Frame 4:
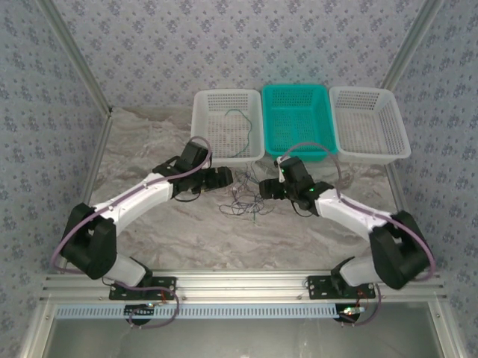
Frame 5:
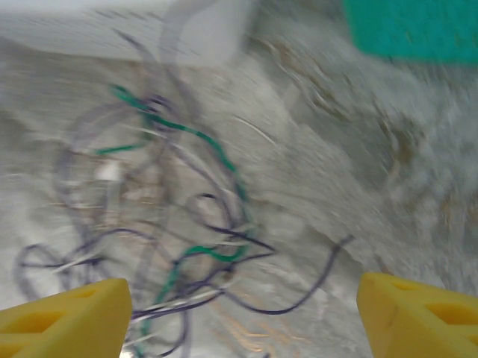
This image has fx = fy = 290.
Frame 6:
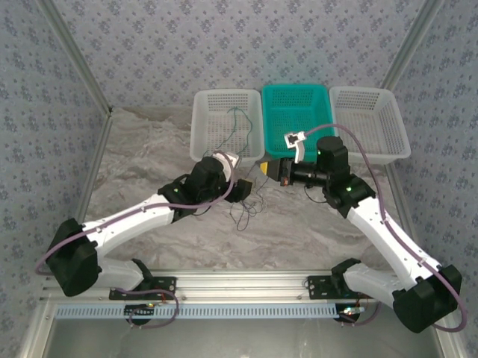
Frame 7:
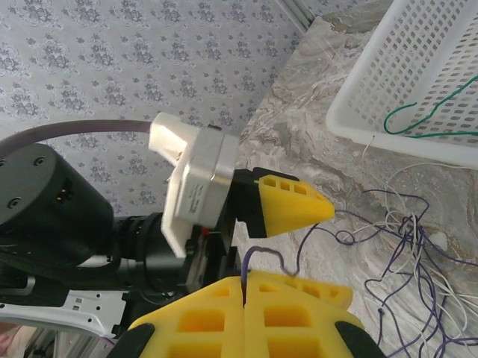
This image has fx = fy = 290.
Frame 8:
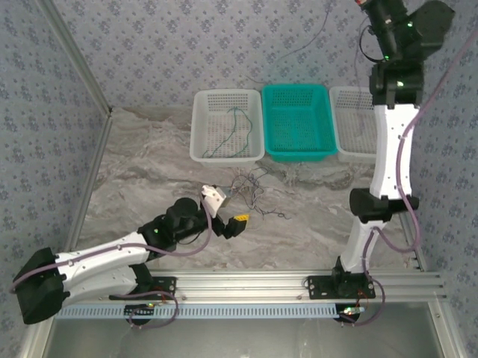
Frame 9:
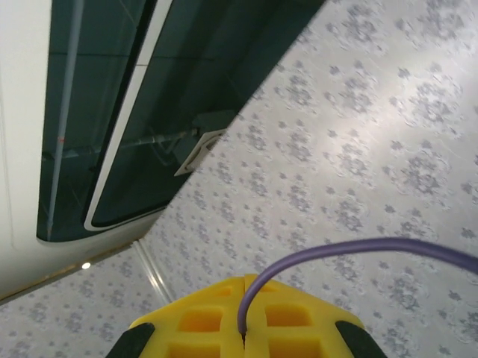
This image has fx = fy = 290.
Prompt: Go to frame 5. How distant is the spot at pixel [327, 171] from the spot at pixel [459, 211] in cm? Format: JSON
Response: {"answer_cm": 7.3}

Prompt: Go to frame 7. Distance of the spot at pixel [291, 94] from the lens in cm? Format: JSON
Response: {"answer_cm": 67.2}

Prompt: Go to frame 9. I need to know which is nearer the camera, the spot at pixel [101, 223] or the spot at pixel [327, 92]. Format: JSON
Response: {"answer": "spot at pixel [327, 92]"}

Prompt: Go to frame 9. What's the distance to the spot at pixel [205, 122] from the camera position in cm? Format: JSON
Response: {"answer_cm": 327.1}

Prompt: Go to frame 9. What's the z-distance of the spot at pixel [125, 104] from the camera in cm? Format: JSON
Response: {"answer_cm": 192.0}

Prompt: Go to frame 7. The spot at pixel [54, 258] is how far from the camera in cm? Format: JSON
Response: {"answer_cm": 16.8}

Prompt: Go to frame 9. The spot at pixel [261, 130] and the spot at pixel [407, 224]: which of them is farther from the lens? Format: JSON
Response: {"answer": "spot at pixel [261, 130]"}

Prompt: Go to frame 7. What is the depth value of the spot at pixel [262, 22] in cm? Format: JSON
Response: {"answer_cm": 77.1}

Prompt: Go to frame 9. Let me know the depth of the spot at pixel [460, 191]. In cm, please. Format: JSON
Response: {"answer_cm": 33.4}

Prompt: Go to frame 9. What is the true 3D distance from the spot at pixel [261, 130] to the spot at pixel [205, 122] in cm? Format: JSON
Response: {"answer_cm": 285.3}

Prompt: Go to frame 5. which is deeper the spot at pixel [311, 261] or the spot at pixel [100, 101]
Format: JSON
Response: {"answer": "spot at pixel [100, 101]"}

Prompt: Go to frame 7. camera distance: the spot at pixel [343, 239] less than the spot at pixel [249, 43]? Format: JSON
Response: {"answer": true}

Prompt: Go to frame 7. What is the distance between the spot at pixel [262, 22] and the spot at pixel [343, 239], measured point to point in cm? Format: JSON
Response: {"answer_cm": 62.7}

